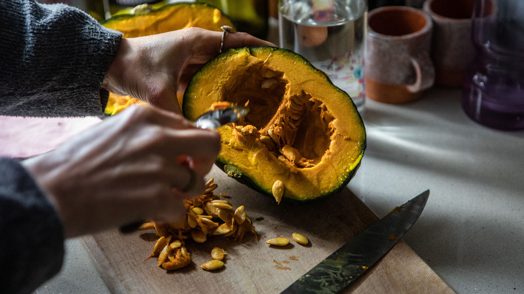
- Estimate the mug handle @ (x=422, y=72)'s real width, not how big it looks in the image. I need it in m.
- 0.021 meters
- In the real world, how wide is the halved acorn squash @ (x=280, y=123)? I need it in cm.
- 17.1 centimeters
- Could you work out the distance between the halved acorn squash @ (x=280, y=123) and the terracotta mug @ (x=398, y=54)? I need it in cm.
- 19.5 centimeters
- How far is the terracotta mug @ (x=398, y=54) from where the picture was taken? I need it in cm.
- 83.8 centimeters
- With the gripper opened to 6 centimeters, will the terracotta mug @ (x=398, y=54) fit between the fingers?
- No
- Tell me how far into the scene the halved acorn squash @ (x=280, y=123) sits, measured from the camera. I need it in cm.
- 72.0 centimeters
